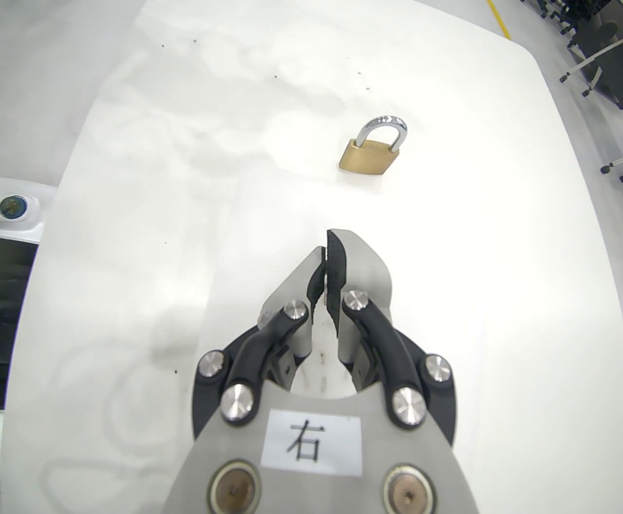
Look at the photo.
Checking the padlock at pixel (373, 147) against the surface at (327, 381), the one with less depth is the surface at (327, 381).
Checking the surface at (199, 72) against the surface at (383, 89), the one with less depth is the surface at (199, 72).
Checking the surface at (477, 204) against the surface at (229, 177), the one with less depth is the surface at (229, 177).
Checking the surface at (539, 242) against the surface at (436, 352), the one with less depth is the surface at (436, 352).
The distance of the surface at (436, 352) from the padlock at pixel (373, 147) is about 0.175 metres.
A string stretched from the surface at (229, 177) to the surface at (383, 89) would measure 0.204 metres.
